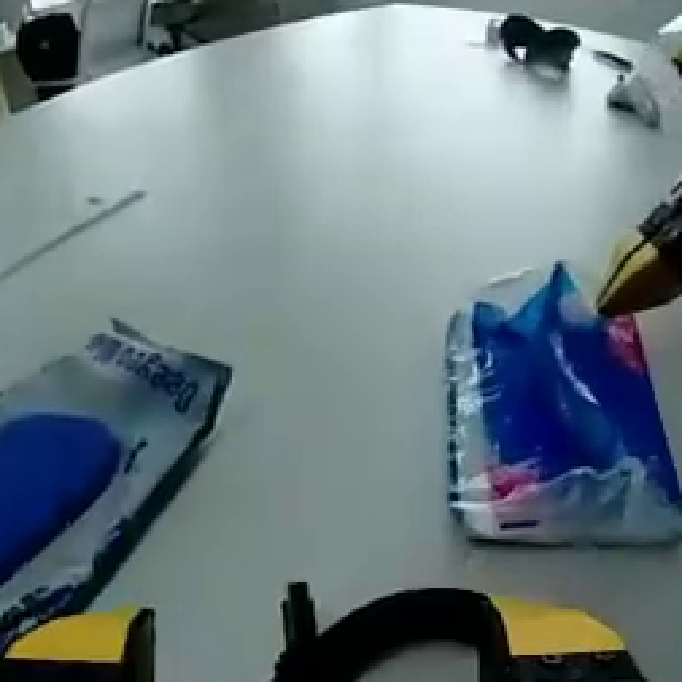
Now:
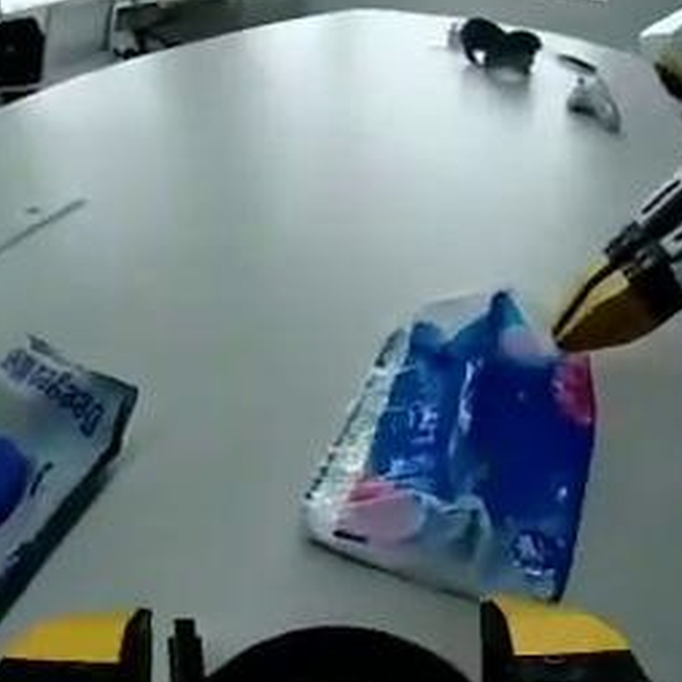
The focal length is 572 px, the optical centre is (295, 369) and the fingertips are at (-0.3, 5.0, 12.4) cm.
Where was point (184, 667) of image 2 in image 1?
[299, 626]
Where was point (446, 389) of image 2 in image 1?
[520, 363]
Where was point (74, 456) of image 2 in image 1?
[169, 434]
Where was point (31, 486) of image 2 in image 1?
[124, 464]
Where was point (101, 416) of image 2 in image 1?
[195, 394]
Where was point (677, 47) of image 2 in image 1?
out of view
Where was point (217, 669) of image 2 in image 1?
[326, 629]
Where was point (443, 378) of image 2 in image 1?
[514, 353]
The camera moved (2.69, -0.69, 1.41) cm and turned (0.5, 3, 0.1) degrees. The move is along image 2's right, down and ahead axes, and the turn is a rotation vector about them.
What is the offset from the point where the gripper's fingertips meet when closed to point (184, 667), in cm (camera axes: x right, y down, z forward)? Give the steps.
Match in image 1: (299, 626)
Lens distortion: too large to triangulate
Estimated depth ≈ 15.8 cm
Right of the camera ≈ -3.4 cm
Down from the camera ≈ 9.2 cm
From the fingertips = (right, down, depth) - fingertips = (-3.4, 9.2, 15.8) - (-0.3, 5.0, 12.4) = (-3.1, 4.2, 3.4) cm
Between the fingers? no
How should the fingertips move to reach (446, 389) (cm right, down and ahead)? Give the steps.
Match in image 1: (520, 363)
Lens distortion: too large to triangulate
Estimated depth ≈ 24.7 cm
Right of the camera ≈ 6.7 cm
Down from the camera ≈ 0.9 cm
From the fingertips = (right, down, depth) - fingertips = (6.7, 0.9, 24.7) - (-0.3, 5.0, 12.4) = (7.0, -4.1, 12.3) cm
Between the fingers? no
